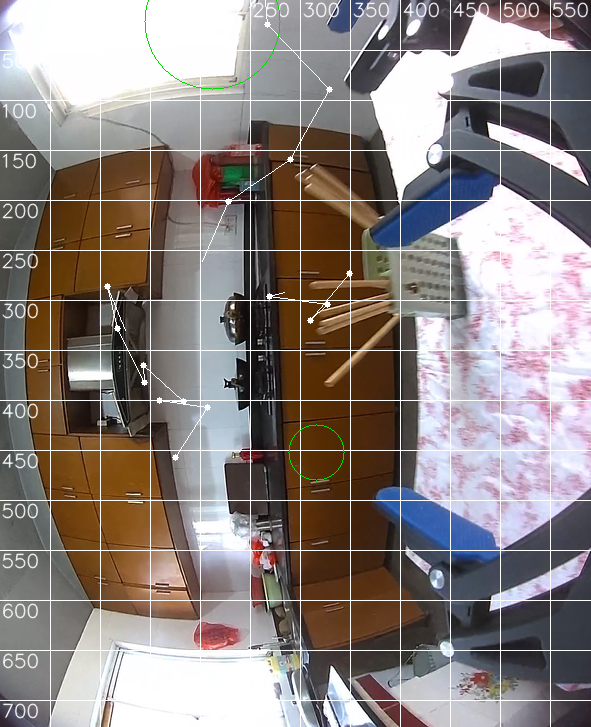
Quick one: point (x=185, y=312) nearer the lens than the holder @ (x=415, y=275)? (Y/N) N.
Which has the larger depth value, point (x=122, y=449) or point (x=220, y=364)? Point (x=220, y=364).
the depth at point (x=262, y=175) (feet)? About 5.0 feet.
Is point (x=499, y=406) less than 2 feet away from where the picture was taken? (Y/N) Y.
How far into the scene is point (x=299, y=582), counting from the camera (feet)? About 4.9 feet.
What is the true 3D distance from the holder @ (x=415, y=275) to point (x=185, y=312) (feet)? About 6.0 feet.
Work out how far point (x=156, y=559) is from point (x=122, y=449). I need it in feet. About 2.7 feet.
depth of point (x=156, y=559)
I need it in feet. About 5.0 feet.
